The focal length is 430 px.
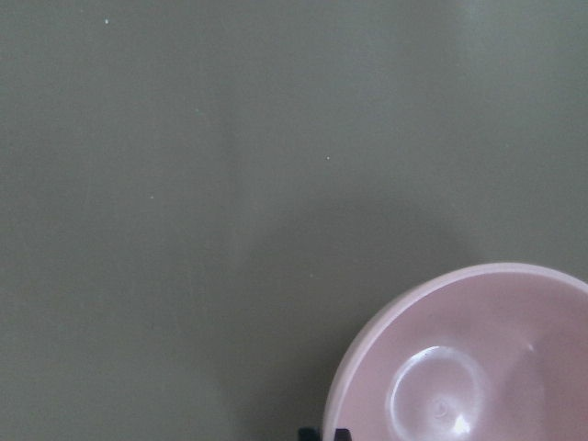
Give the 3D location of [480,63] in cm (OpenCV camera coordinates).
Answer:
(9.3, -8.0, 21.5)

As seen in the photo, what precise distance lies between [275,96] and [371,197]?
0.07 m

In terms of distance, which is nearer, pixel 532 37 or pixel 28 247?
pixel 28 247

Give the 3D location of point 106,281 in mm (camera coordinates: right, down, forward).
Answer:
(-81, 25, 185)

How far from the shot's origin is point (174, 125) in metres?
0.19

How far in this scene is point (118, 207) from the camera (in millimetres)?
188

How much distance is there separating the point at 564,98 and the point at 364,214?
4.87 inches

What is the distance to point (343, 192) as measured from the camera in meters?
0.20

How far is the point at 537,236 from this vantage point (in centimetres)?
21.3

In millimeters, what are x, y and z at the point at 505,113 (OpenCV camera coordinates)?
(106, -55, 215)

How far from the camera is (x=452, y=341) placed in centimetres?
19.1

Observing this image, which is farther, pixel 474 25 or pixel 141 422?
pixel 474 25

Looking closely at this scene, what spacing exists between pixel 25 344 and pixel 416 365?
0.555ft

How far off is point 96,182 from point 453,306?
0.16 m

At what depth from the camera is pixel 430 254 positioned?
20.5 centimetres

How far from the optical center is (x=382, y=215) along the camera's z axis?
0.20m

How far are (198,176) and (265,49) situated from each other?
6.8cm

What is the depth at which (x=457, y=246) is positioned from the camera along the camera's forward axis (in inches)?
8.15

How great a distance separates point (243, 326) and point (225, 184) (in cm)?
6.5

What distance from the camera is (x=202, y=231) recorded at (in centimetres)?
19.2

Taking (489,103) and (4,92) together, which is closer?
(4,92)
